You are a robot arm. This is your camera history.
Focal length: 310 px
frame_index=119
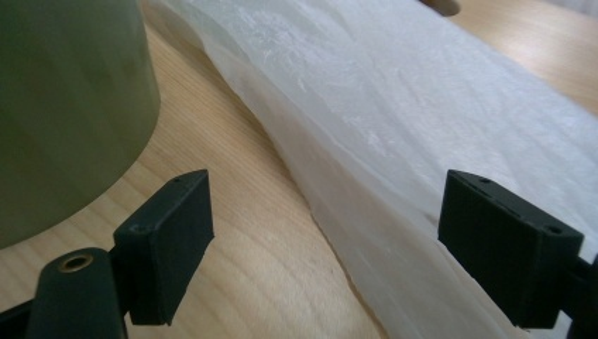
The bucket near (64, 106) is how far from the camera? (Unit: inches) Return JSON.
{"answer_in": 4.4}
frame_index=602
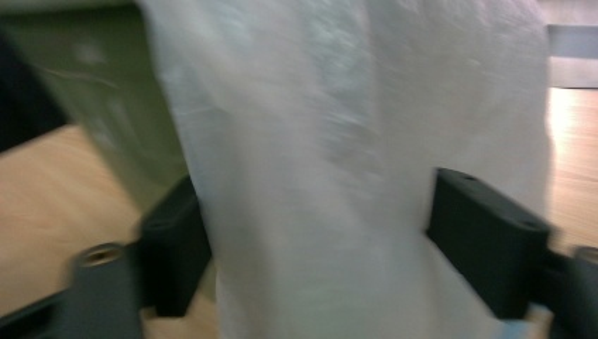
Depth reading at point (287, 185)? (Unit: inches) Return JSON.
{"answer_in": 3.2}
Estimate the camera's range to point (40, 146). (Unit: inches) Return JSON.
{"answer_in": 16.3}
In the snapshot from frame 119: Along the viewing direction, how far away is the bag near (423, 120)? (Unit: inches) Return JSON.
{"answer_in": 7.5}
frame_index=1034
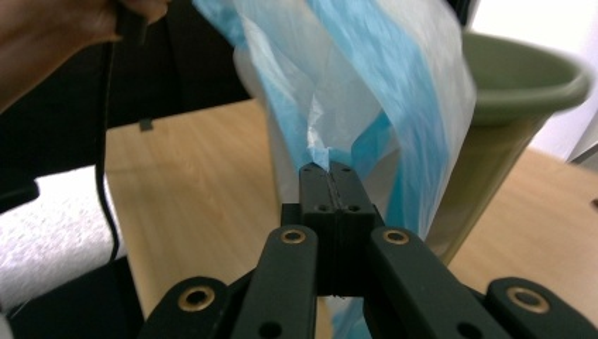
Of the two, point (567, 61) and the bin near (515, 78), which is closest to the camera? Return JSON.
{"answer": "point (567, 61)"}
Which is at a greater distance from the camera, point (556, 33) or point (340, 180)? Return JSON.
{"answer": "point (556, 33)"}
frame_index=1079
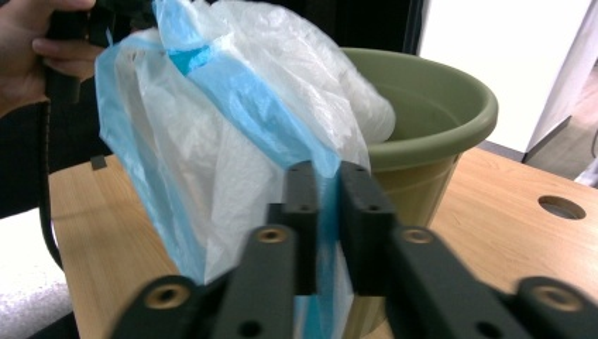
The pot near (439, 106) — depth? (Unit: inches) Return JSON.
{"answer_in": 9.7}
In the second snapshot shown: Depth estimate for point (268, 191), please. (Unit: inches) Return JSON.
{"answer_in": 3.1}
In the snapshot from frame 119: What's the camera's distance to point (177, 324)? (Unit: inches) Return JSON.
{"answer_in": 4.6}
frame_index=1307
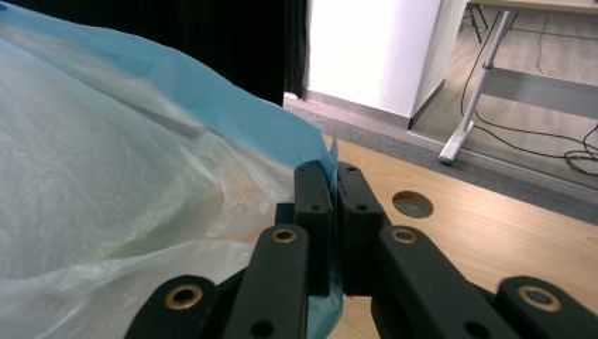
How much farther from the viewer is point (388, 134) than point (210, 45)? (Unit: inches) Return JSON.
{"answer_in": 10.1}
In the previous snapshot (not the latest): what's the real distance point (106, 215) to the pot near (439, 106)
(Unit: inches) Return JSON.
{"answer_in": 16.1}
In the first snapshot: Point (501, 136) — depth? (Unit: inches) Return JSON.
{"answer_in": 7.4}
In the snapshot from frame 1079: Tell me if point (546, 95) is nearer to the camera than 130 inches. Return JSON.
{"answer": true}
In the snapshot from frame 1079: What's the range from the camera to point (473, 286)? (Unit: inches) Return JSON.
{"answer_in": 2.0}
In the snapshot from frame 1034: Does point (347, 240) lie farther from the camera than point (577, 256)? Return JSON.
{"answer": false}
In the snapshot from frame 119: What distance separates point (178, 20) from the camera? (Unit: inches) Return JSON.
{"answer_in": 8.9}
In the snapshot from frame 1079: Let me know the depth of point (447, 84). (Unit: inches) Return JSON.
{"answer_in": 9.4}
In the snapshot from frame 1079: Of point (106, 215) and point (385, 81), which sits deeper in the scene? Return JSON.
{"answer": "point (106, 215)"}
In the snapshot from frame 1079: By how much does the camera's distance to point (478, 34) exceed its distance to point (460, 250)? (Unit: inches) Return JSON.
{"answer_in": 47.7}
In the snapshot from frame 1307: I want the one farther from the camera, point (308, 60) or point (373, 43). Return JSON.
{"answer": "point (308, 60)"}
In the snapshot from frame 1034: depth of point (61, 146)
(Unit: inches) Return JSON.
{"answer_in": 42.1}
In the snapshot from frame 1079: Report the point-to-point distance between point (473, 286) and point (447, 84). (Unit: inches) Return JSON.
{"answer_in": 8.7}
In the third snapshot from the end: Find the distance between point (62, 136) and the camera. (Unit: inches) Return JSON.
{"answer_in": 41.6}
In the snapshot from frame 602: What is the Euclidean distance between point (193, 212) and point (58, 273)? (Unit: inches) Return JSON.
{"answer_in": 9.6}
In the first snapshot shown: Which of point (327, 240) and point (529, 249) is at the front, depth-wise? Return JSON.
{"answer": "point (529, 249)"}
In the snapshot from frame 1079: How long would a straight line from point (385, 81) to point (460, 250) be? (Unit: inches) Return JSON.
{"answer_in": 8.1}
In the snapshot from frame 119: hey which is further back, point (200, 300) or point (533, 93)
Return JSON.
{"answer": "point (533, 93)"}
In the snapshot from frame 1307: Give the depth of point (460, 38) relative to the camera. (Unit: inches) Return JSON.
{"answer_in": 135.5}
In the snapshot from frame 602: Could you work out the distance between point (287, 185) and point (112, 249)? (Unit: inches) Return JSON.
{"answer_in": 1.6}
